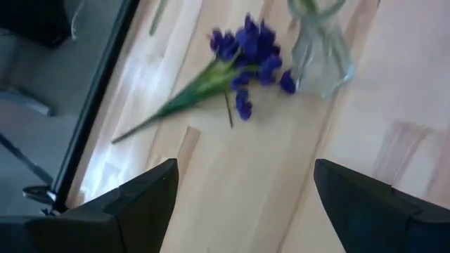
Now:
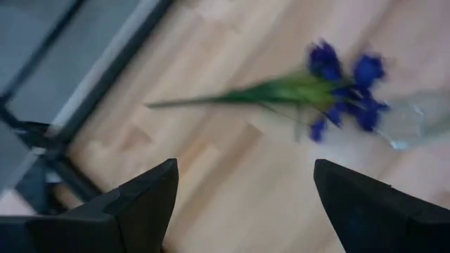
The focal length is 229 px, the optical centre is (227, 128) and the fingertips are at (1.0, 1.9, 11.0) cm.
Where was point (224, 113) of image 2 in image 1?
[169, 125]
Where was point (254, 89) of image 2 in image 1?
[181, 95]
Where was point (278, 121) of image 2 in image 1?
[213, 114]
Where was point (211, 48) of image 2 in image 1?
[148, 77]
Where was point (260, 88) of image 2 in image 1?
[186, 91]
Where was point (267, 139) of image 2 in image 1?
[206, 134]
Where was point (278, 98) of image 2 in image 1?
[199, 93]
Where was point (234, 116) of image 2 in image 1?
[177, 124]
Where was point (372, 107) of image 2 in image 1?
[267, 67]
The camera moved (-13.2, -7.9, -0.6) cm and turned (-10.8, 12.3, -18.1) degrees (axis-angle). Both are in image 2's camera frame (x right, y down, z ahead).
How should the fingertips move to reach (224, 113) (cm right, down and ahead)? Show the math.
Match in image 1: (169, 125)
Lens distortion: small
Without the rotation = (169, 125) rotated by (10.8, -12.3, 18.1) degrees = (122, 51)
Disparity in x = 122 − 224 = -102 px
Pixels from centre = 122 − 227 = -105 px
Depth = (focal length × move right − pixels from centre × move ahead) ÷ disparity = (229 × (-13.2) − (-105) × (-0.6)) ÷ (-102) = (-3022.8 − 63) ÷ (-102) = -3085.8 ÷ (-102) = 30.3 cm
Right of the camera = (x − centre x) × depth ÷ focal length = (224 − 227) × 30.3 ÷ 229 = -0.4 cm
Down from the camera = (y − centre y) × depth ÷ focal length = (113 − 128) × 30.3 ÷ 229 = -2.0 cm
Offset = (right, down, depth) − fingertips = (-0.4, -2.0, 30.3) − (1.0, 1.9, 11.0) = (-1.4, -3.9, 19.3) cm
Would closing now pinch that exact spot? no
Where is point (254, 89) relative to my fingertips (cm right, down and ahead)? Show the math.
Match in image 1: (181, 95)
Lens distortion: small
Without the rotation = (181, 95) rotated by (10.8, -12.3, 18.1) degrees = (145, 23)
Disparity in x = 145 − 254 = -109 px
Pixels from centre = 145 − 227 = -82 px
Depth = (focal length × move right − pixels from centre × move ahead) ÷ disparity = (229 × (-13.2) − (-82) × (-0.6)) ÷ (-109) = (-3022.8 − 49.2) ÷ (-109) = -3072 ÷ (-109) = 28.2 cm
Right of the camera = (x − centre x) × depth ÷ focal length = (254 − 227) × 28.2 ÷ 229 = 3.3 cm
Down from the camera = (y − centre y) × depth ÷ focal length = (89 − 128) × 28.2 ÷ 229 = -4.8 cm
Offset = (right, down, depth) − fingertips = (3.3, -4.8, 28.2) − (1.0, 1.9, 11.0) = (2.3, -6.7, 17.2) cm
Would closing now pinch that exact spot? no
